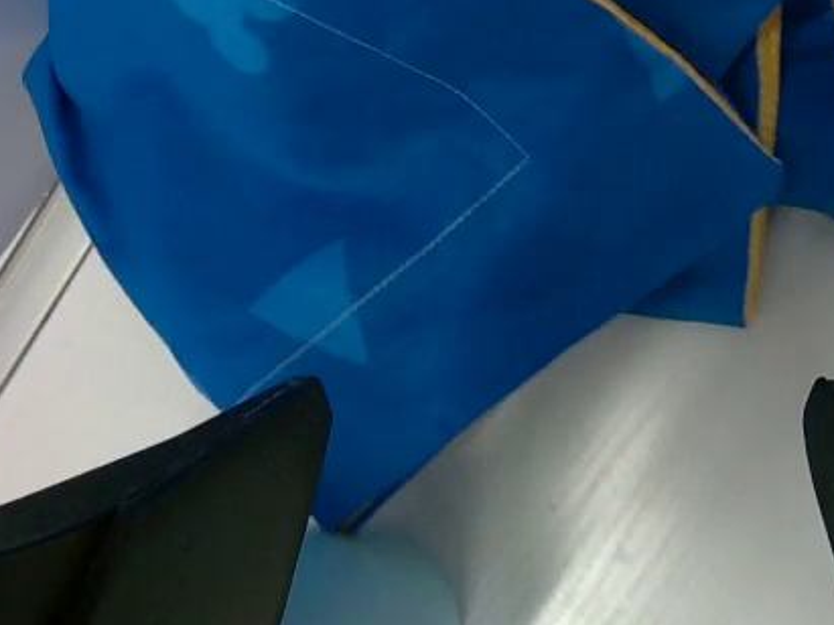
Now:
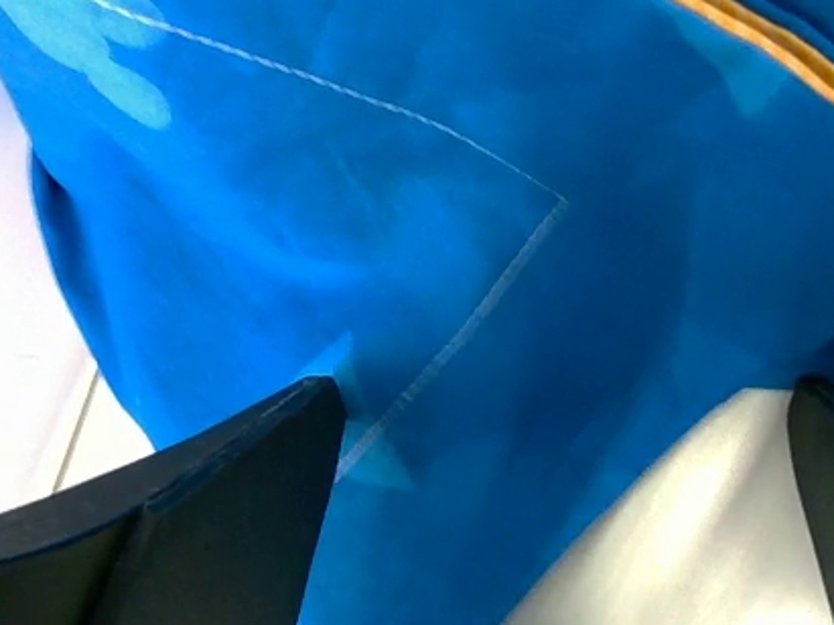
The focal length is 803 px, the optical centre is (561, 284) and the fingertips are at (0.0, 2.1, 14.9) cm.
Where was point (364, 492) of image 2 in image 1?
[330, 361]
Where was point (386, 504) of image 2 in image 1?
[347, 372]
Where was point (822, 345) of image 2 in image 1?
[668, 280]
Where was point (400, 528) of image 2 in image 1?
[357, 392]
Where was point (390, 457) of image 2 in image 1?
[355, 336]
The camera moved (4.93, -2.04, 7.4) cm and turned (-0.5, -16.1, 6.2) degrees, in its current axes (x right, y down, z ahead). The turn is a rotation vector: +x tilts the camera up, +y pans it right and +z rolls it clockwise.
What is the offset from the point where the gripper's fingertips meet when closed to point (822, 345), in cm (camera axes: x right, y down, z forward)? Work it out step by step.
Match in image 1: (668, 280)
Lens distortion: small
With the camera's turn undone = (668, 280) rotated by (0.5, 16.1, -6.2) degrees = (911, 247)
Disparity in y = 247 - 345 = -98 px
Pixels from centre = 247 - 284 = -37 px
Depth = (focal length * move down - pixels from centre * move ahead) / disparity = (803 * (-2.04) - (-37) * 7.4) / (-98) = (-1638.12 - (-273.8)) / (-98) = -1364.32 / (-98) = 13.9 cm
Right of the camera = (x - centre x) * depth / focal length = (822 - 561) * 13.9 / 803 = 4.5 cm
Down from the camera = (y - centre y) * depth / focal length = (345 - 284) * 13.9 / 803 = 1.1 cm
From the fingertips = (right, down, depth) - fingertips = (4.5, 1.1, 13.9) - (0.0, 2.1, 14.9) = (4.5, -1.0, -1.0) cm
Between the fingers? maybe
